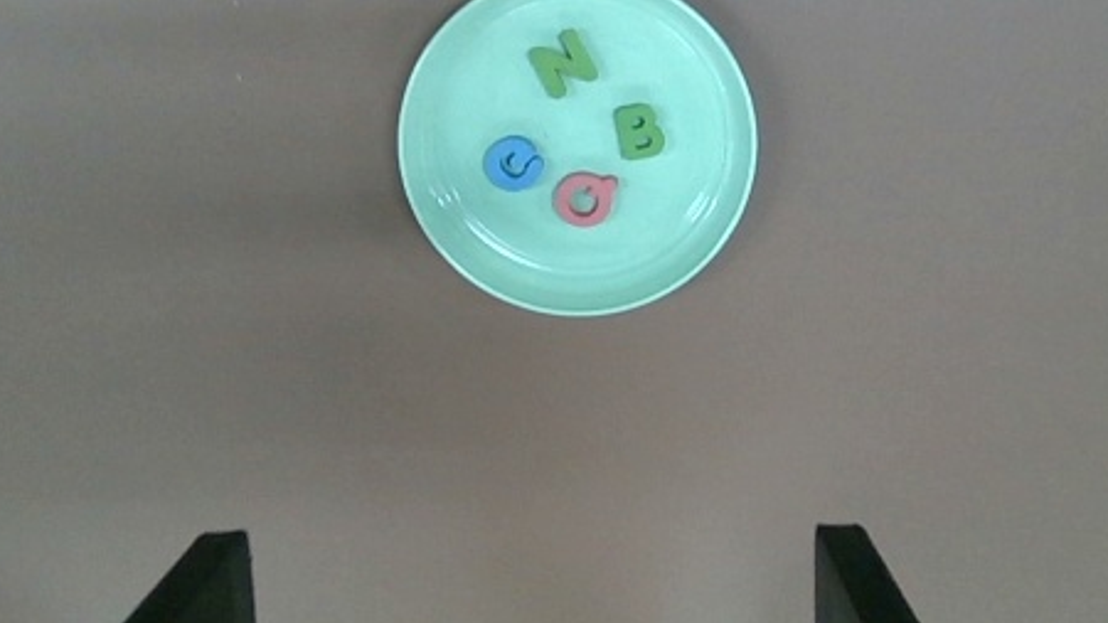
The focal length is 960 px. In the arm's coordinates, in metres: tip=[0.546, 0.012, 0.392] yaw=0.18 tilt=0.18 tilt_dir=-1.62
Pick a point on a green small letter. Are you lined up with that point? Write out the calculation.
Green small letter: pixel (572, 60)
Going straight down, the gripper lands at: (598, 103)
Gap right in the image ≈ -0.015 m
Gap up in the image ≈ 0.025 m
Image right, in the arm's axes = (cos(yaw), sin(yaw)) = (cos(0.18), sin(0.18)) = (0.984, 0.179)
Image up, in the arm's axes = (-sin(yaw), cos(yaw)) = (-0.179, 0.984)
Move = gap right × image right + gap up × image up = -0.015 × (0.984, 0.179) + 0.025 × (-0.179, 0.984) = (-0.019, 0.022) m
New position = tip + move = (0.546, 0.012) + (-0.019, 0.022) = (0.527, 0.034) m
Length of the move = √((-0.019)² + 0.022²) = 0.029 m
Lined up (within 0.02 m)? 0.029 ≥ 0.02, so no
